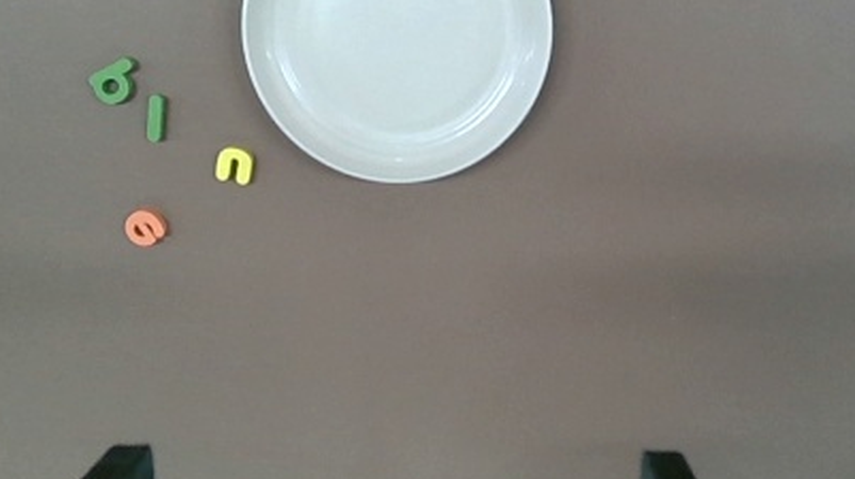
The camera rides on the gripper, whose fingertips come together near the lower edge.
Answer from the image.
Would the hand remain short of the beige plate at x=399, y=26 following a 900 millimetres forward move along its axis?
No.
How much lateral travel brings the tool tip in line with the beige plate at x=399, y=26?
Left: 25 millimetres.
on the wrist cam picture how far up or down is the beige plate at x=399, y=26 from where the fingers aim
Up: 109 millimetres.
